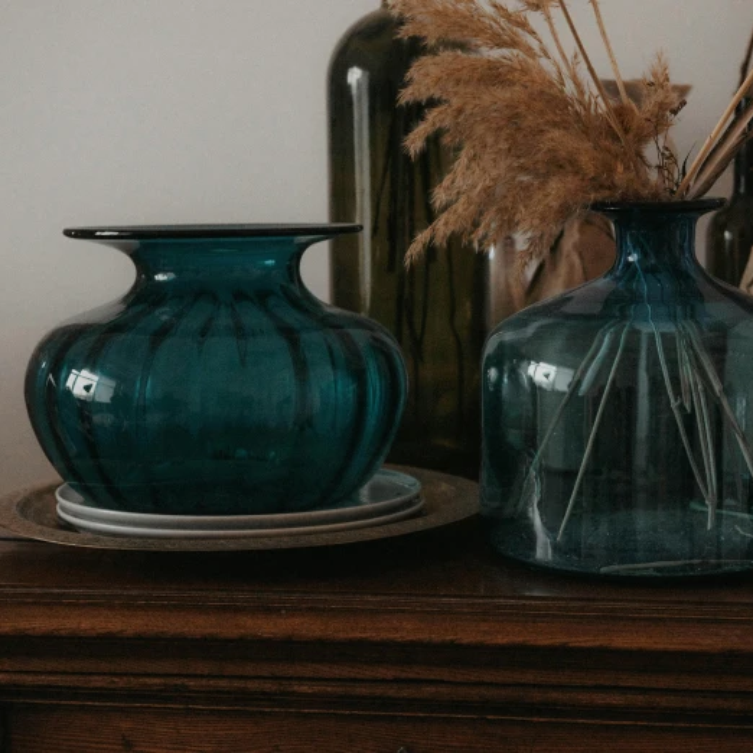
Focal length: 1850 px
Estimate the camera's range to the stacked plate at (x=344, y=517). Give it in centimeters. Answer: 123.0
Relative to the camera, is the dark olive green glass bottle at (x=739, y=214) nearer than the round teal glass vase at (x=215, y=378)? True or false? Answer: False.
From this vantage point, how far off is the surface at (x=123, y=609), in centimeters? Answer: 113.5
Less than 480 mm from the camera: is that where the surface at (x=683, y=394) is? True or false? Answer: False.
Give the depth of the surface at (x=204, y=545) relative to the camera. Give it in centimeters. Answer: 118.0
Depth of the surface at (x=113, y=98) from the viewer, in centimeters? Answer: 164.9
